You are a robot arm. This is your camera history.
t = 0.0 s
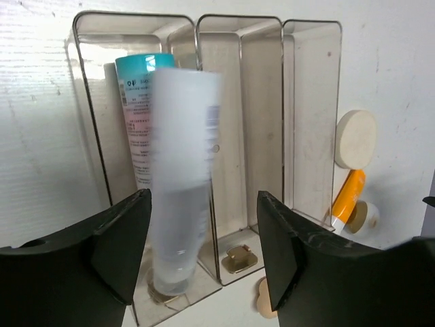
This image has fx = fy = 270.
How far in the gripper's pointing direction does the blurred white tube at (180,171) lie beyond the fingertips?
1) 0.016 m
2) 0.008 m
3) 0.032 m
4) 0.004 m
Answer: 3
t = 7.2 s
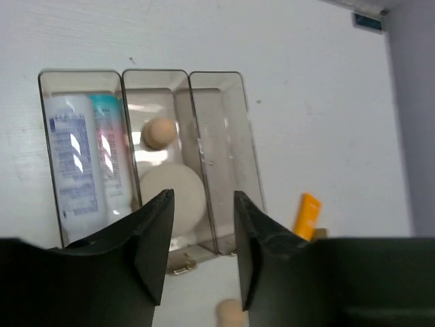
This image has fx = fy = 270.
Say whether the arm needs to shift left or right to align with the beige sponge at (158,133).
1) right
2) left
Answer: 2
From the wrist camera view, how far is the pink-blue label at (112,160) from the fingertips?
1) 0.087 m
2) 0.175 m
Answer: 2
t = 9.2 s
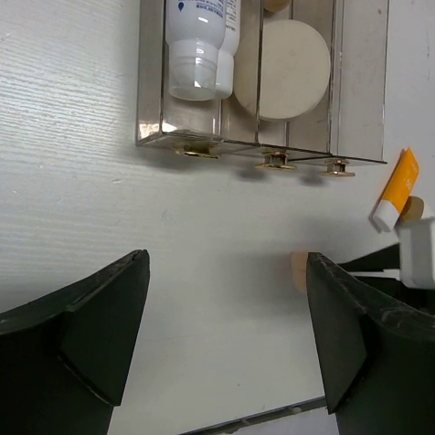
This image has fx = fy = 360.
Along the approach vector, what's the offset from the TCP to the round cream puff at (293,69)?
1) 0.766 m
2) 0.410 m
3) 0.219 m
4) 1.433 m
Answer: 3
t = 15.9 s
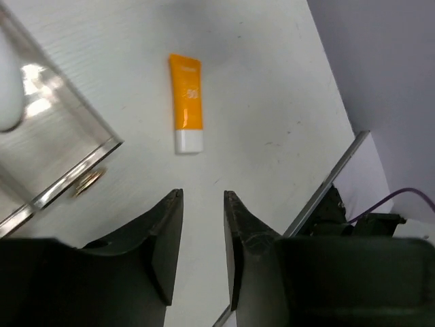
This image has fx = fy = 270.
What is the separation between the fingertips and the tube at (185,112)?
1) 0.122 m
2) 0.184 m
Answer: 2
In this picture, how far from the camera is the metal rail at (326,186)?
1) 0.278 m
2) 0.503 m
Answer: 2
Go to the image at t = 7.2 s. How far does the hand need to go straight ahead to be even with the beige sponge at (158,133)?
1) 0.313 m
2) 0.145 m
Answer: 2
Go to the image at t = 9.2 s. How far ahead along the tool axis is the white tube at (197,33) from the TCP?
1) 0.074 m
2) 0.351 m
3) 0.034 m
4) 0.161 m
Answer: 4
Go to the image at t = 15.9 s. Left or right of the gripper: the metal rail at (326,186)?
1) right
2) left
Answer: 1
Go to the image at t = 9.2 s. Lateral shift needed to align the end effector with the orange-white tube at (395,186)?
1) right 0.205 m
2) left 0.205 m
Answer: 1
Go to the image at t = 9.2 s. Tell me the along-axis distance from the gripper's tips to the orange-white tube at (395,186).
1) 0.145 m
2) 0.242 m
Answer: 2
